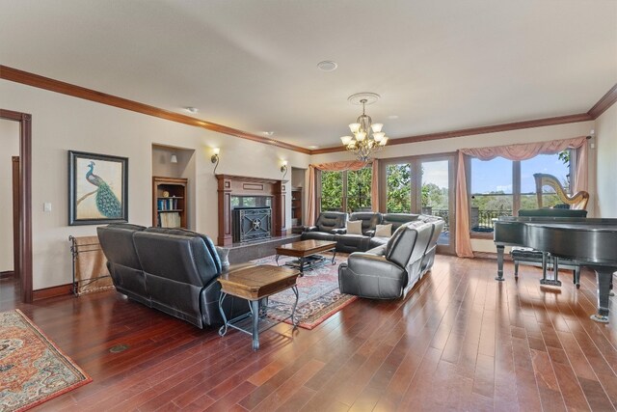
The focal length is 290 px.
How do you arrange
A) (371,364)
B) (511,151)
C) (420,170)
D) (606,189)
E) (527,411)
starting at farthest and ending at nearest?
(420,170), (511,151), (606,189), (371,364), (527,411)

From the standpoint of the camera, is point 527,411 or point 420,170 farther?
point 420,170

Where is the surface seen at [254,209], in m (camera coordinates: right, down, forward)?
(-1.31, 0.09, 7.02)

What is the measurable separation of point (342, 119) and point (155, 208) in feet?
12.8

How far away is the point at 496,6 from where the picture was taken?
240cm

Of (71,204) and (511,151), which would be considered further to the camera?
(511,151)

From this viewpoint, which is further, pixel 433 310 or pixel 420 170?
pixel 420 170

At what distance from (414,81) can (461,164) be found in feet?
11.1

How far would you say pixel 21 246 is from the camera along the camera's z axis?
3.72 metres

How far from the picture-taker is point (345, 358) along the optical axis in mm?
2340

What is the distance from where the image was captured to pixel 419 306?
3.52m

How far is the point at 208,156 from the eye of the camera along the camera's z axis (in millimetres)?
6070

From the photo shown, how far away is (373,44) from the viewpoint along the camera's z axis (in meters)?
3.00

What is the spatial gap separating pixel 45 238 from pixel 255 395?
384cm

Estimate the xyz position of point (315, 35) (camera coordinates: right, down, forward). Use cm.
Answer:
(7, -165, 281)

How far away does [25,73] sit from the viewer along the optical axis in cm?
364

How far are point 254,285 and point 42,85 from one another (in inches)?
158

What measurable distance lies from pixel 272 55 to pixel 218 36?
61 cm

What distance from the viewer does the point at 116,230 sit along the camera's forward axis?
3.40m

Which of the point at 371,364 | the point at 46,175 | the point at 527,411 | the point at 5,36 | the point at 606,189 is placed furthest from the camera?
the point at 606,189

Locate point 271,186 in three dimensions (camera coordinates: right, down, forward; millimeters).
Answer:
(-982, -510, 7719)

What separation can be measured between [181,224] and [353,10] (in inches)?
198

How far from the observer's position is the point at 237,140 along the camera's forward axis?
668cm
